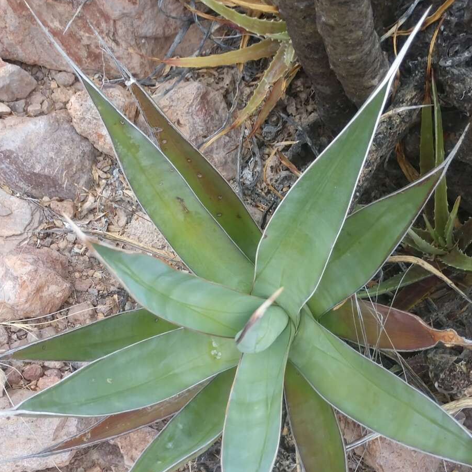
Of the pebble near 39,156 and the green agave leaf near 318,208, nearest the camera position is the green agave leaf.
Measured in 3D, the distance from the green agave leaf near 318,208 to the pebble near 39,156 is 31.5 cm.
